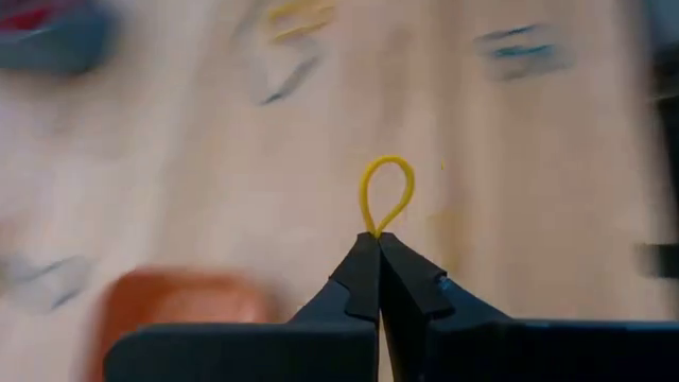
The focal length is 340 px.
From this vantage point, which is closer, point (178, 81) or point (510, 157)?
point (510, 157)

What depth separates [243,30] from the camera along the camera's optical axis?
338 mm

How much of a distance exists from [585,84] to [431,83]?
14.5 cm

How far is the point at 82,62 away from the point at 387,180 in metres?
0.295

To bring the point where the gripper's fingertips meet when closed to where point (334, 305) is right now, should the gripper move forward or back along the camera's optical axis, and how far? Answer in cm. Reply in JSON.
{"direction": "back", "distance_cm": 4.7}

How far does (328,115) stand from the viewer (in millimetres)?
311

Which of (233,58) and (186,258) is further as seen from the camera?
(233,58)

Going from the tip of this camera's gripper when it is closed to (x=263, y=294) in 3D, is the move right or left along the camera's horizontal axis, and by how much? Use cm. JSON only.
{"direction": "left", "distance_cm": 7.1}

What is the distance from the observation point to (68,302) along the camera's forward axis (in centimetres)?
26.6

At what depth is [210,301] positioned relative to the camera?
0.865 feet

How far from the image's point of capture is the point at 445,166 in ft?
0.974

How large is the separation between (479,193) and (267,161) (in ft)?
0.598

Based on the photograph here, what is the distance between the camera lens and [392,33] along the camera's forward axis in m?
0.337

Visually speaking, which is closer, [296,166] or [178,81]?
[296,166]

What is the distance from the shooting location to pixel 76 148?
303mm

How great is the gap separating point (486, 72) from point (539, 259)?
6.93 inches

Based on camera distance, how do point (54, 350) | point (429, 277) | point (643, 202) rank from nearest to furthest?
point (429, 277), point (54, 350), point (643, 202)

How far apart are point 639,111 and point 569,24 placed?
0.353 ft

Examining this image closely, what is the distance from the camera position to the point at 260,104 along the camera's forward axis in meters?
0.315

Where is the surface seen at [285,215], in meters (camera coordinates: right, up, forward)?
(-0.047, -0.018, 0.285)

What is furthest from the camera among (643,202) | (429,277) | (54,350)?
(643,202)

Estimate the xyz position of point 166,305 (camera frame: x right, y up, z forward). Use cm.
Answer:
(-13.4, -8.4, 26.0)

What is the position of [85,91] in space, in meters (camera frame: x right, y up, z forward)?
(-0.241, 0.097, 0.319)

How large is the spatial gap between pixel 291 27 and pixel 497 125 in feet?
0.717

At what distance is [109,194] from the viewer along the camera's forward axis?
0.952 ft

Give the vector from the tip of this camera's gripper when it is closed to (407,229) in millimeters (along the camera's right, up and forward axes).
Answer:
(44, -10, 172)

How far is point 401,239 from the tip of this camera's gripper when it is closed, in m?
0.174
